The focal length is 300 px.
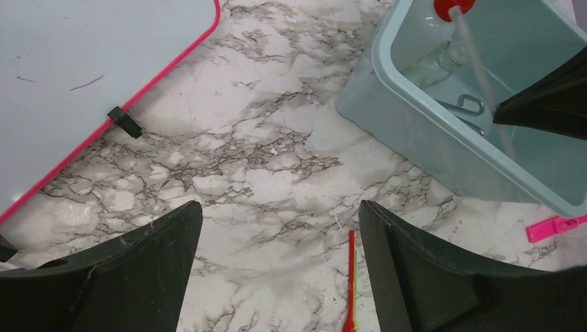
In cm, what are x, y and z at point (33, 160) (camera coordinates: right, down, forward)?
(-22.6, -0.8, 25.5)

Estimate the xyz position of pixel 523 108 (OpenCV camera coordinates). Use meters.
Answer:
(0.211, -0.057, 0.275)

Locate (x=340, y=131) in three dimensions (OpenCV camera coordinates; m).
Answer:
(0.058, -0.051, 0.397)

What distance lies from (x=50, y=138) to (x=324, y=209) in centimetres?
28.6

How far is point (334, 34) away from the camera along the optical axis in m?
0.412

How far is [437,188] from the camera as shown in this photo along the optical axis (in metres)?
0.434

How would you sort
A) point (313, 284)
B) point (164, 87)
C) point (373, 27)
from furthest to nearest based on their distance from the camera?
point (373, 27) > point (313, 284) > point (164, 87)

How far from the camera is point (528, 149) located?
0.400m

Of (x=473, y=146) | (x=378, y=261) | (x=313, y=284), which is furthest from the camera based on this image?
(x=313, y=284)

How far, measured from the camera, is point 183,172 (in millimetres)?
331

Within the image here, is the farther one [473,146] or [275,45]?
[275,45]

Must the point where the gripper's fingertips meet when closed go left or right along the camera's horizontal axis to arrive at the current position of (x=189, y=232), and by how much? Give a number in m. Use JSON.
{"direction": "left", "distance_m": 0.039}

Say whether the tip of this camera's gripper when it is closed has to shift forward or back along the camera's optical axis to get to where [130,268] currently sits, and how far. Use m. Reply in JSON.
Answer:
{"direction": "back", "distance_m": 0.067}

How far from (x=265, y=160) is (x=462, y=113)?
0.317 meters

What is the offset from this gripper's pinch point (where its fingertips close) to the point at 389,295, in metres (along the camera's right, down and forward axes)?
(0.040, 0.026, -0.044)

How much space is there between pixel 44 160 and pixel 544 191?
0.471 metres

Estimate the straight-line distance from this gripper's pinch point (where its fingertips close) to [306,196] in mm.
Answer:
224

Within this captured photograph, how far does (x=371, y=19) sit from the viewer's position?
435 mm

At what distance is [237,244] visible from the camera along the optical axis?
0.340m

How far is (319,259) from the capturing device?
368 millimetres

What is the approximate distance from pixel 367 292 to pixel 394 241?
317 millimetres

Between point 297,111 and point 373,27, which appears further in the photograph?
point 373,27

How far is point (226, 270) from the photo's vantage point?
33.3 cm

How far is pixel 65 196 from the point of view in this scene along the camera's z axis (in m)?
0.295

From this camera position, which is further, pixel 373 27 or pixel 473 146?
pixel 373 27

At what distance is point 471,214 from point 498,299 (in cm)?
46.0

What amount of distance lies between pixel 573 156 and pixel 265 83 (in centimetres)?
37.4
